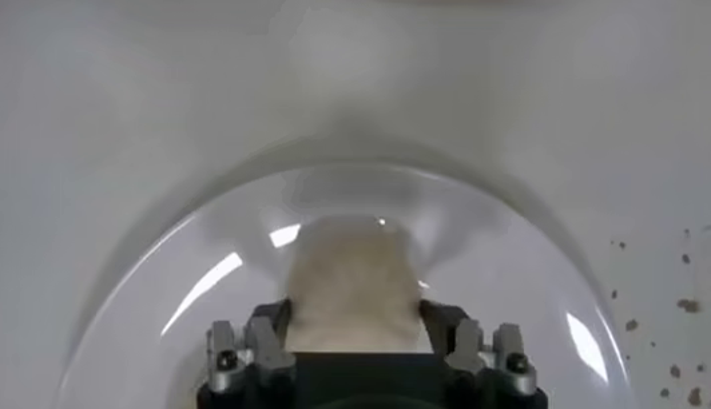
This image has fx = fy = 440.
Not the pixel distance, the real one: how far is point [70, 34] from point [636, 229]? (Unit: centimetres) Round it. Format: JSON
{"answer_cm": 36}
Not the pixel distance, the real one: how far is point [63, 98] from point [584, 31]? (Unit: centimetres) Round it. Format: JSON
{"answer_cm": 32}
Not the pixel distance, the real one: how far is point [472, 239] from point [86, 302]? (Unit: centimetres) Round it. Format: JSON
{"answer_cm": 22}
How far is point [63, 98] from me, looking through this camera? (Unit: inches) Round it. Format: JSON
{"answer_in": 10}
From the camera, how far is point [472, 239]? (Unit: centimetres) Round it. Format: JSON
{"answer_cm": 25}
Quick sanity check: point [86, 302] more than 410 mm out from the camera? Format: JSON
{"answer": false}
